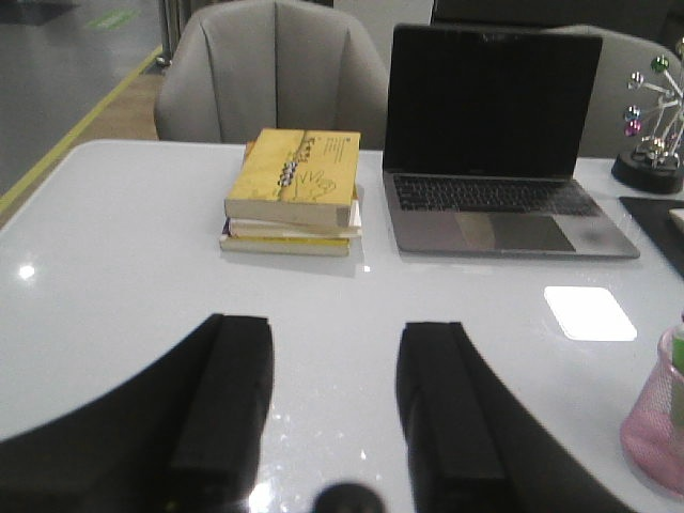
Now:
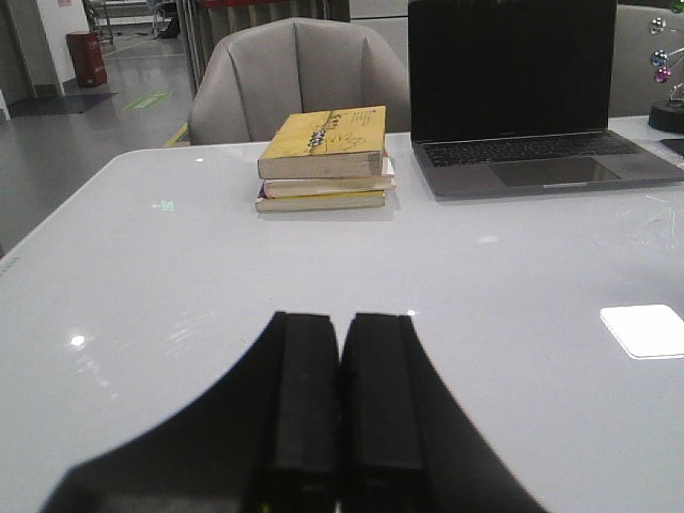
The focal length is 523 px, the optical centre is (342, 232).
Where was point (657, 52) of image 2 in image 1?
[631, 108]
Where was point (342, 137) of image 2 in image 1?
[313, 176]
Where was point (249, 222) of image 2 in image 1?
[211, 262]
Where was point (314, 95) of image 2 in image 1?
[290, 89]
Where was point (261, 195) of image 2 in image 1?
[225, 231]
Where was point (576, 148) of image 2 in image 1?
[539, 200]
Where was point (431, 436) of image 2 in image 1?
on the gripper
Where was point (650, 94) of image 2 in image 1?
[619, 130]
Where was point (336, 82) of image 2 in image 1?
[314, 75]
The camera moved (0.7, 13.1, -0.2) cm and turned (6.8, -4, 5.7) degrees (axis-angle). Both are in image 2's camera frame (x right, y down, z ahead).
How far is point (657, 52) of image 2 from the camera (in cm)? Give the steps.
Same point in image 1: (631, 108)
Lens distortion: small
With the camera's turn undone = (631, 108) rotated by (-6.8, 4, -5.7) degrees = (662, 138)
Shift in y = 138 − 52 = 86 px
Pixels from centre = 138 − 232 = -94 px
Depth = (focal length × move down − pixels from centre × move ahead) / shift = (523 × 13.1 − (-94) × (-0.2)) / 86 = (6851.3 − 18.8) / 86 = 6832.5 / 86 = 79.4 cm
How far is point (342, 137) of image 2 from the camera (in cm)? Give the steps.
Same point in image 1: (313, 176)
Lens distortion: small
With the camera's turn undone = (313, 176) rotated by (-6.8, 4, -5.7) degrees = (347, 240)
Shift in y = 240 − 137 = 103 px
Pixels from centre = 240 − 232 = 8 px
Depth = (focal length × move down − pixels from centre × move ahead) / shift = (523 × 13.1 − 8 × (-0.2)) / 103 = (6851.3 − (-1.6)) / 103 = 6852.9 / 103 = 66.5 cm
